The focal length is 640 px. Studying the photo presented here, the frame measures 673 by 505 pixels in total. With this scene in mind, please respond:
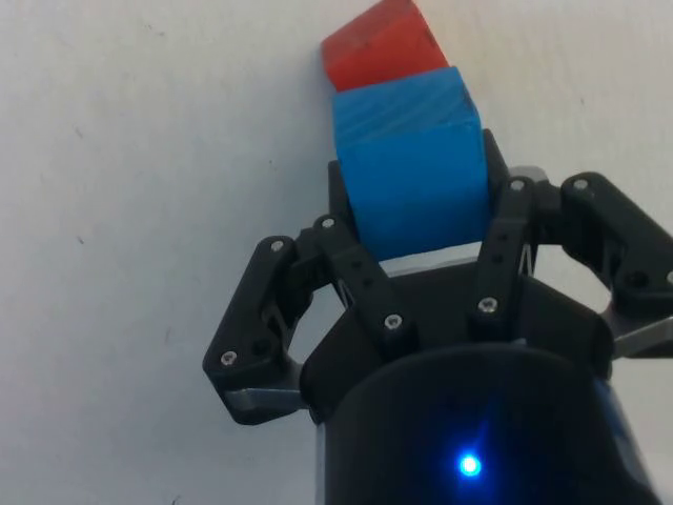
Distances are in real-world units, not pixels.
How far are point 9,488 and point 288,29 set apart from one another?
16.29 inches

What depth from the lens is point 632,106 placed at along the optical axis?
35.9cm

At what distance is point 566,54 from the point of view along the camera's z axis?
1.120 ft

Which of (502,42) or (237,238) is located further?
(237,238)

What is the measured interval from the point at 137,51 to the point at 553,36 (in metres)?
0.215

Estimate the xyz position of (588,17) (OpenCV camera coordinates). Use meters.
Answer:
(0.128, -0.127, 0.332)

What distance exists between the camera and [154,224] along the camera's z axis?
384 millimetres

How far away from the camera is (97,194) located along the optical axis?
37.1 centimetres

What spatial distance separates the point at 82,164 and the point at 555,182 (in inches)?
10.77

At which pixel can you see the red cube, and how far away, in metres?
(381, 45), 0.283 metres

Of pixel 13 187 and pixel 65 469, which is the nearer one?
pixel 13 187

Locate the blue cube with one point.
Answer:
(410,167)

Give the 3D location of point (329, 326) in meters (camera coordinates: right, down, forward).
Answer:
(-0.006, 0.043, 0.431)

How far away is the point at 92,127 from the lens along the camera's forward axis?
1.147ft

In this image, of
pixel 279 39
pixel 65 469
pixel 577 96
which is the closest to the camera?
pixel 279 39

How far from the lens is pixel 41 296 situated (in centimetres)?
40.7

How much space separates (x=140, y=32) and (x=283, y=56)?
0.236 ft

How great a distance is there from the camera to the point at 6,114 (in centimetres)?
34.3

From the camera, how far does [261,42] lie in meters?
0.330
